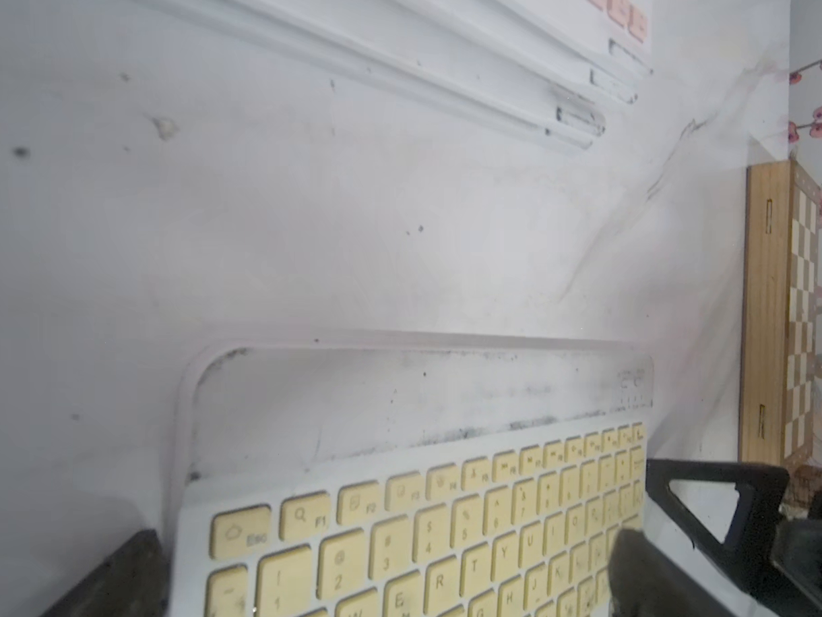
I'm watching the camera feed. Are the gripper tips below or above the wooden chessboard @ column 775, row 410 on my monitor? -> Below.
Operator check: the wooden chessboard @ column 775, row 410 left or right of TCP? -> Right.
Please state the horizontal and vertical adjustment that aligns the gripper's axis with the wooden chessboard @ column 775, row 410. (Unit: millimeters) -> Right by 309 millimeters, down by 148 millimeters.
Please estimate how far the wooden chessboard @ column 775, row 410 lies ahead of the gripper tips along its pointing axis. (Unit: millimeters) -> 223 millimeters.
